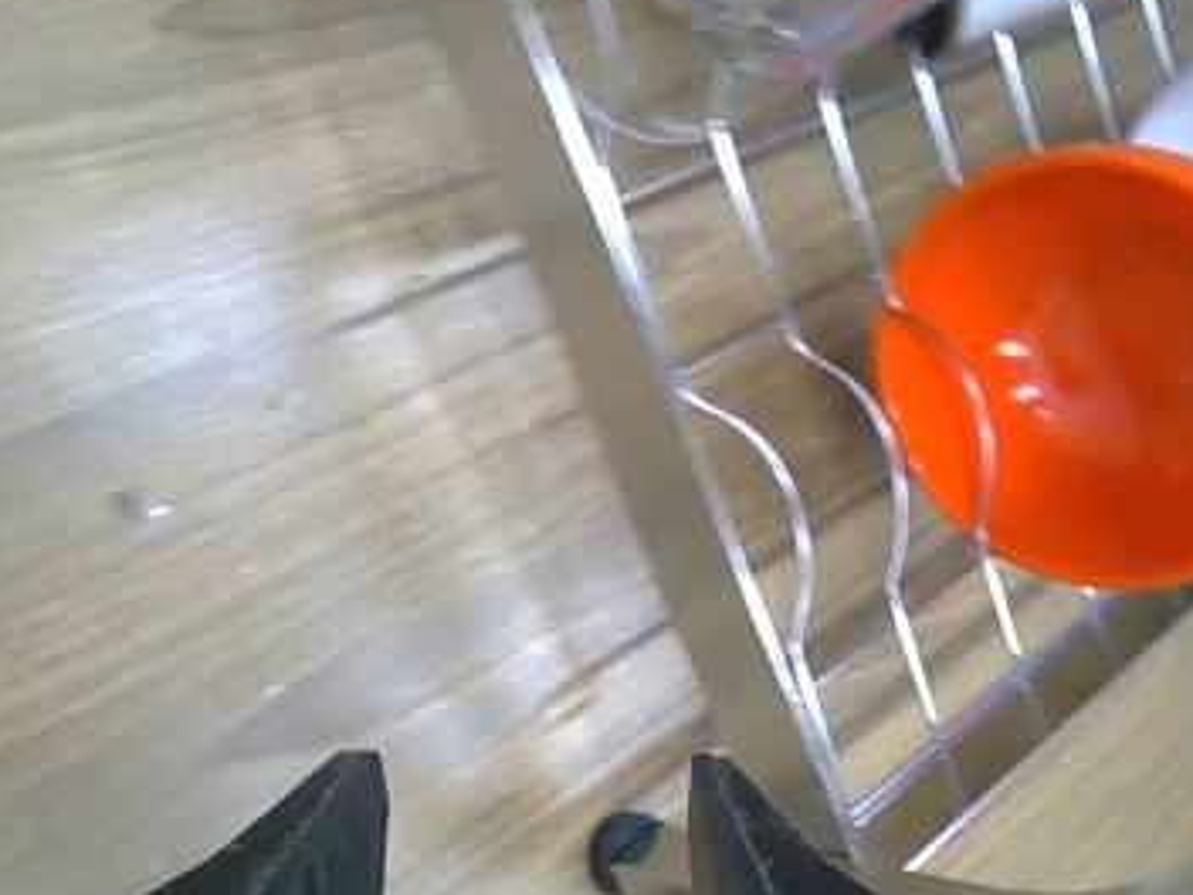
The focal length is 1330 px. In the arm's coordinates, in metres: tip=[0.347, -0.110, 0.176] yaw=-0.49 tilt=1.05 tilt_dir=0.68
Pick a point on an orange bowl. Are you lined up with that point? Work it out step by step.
Orange bowl: pixel (1137, 313)
Where the gripper would land if lowered vertically: (143, 741)
Gap right in the image ≈ 0.208 m
Gap up in the image ≈ 0.101 m
Image right, in the arm's axes = (cos(yaw), sin(yaw)) = (cos(-0.49), sin(-0.49)) = (0.882, -0.471)
Image up, in the arm's axes = (-sin(yaw), cos(yaw)) = (0.471, 0.882)
Move = gap right · image right + gap up · image up = 0.208 · (0.882, -0.471) + 0.101 · (0.471, 0.882) = (0.231, -0.009) m
Goal = tip + move = (0.347, -0.110) + (0.231, -0.009) = (0.578, -0.119) m
Length of the move = √(0.231² + (-0.009)²) = 0.231 m
Lined up (within 0.02 m)? 0.231 ≥ 0.02, so no
